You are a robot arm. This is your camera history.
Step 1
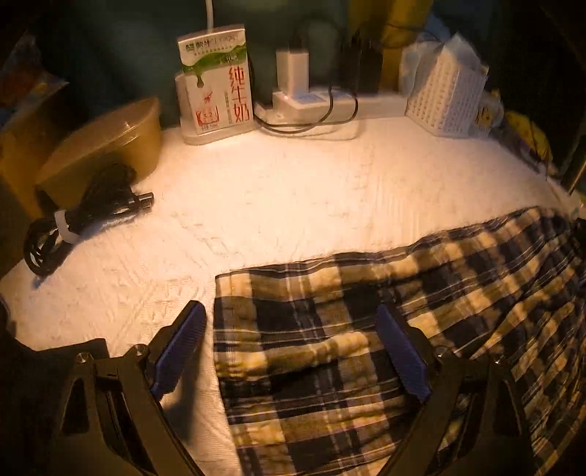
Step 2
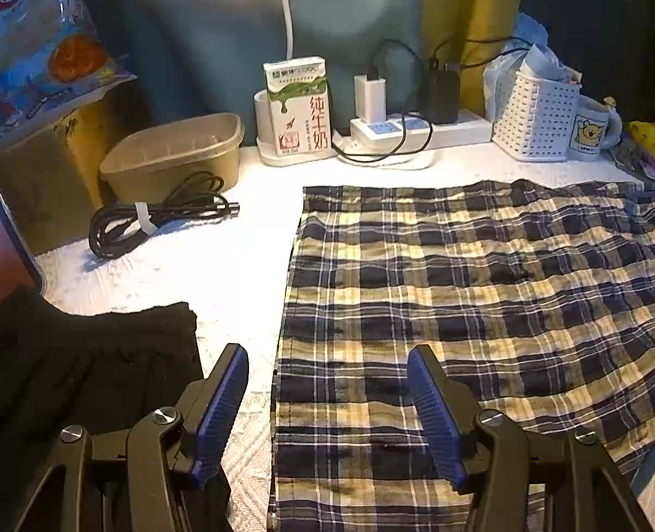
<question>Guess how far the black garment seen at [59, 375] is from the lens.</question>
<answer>about 152 mm</answer>
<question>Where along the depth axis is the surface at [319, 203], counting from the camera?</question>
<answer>about 282 mm</answer>
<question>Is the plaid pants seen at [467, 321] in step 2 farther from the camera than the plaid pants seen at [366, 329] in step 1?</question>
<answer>yes</answer>
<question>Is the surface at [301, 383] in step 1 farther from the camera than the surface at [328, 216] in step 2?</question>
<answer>no</answer>
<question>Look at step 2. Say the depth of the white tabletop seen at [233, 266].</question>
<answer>about 251 mm</answer>
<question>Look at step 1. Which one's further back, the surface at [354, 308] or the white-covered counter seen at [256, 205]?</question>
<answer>the white-covered counter seen at [256, 205]</answer>
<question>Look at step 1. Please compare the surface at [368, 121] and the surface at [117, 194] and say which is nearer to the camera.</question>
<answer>the surface at [117, 194]</answer>
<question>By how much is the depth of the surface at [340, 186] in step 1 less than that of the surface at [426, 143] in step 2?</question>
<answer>166 mm</answer>
